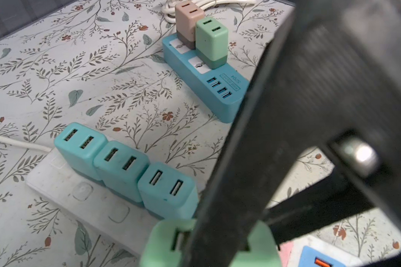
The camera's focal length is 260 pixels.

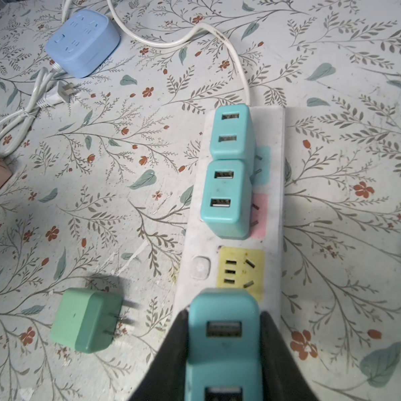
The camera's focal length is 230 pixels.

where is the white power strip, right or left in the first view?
left

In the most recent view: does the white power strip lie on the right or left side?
right

